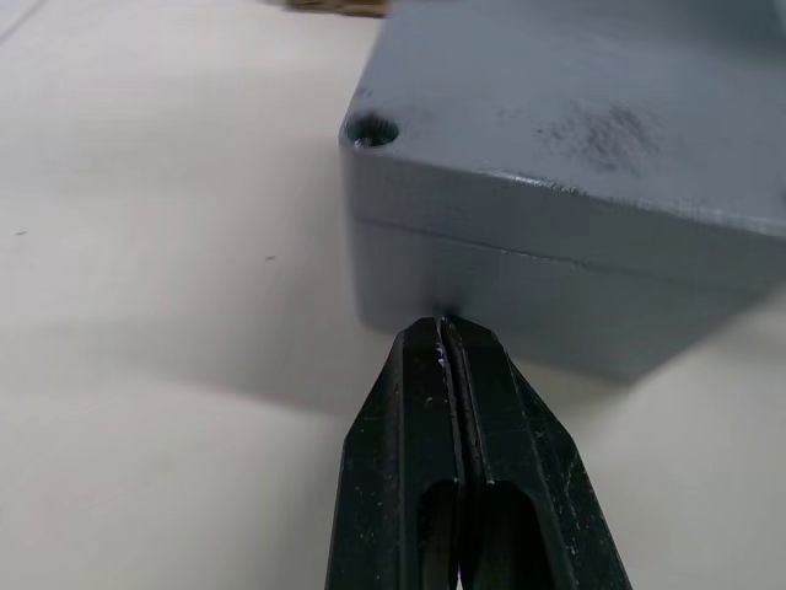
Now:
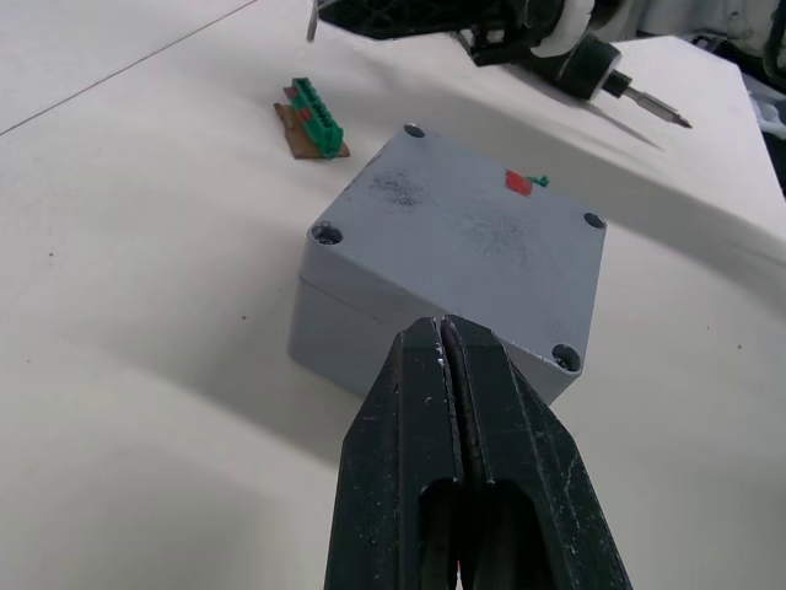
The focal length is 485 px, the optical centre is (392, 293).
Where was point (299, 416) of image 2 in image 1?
hidden
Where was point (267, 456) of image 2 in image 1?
hidden
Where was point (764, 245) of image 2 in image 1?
out of view
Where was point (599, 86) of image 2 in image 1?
out of view
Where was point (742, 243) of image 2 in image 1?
out of view
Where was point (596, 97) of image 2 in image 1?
out of view
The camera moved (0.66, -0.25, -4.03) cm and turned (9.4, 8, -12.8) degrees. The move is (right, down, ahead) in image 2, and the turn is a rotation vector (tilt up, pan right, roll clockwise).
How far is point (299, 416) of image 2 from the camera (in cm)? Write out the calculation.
In image 1: hidden, so can't triangulate
Depth by eye: about 14.0 cm
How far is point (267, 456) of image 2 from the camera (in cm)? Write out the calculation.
In image 1: hidden, so can't triangulate
Depth by eye: about 13.0 cm
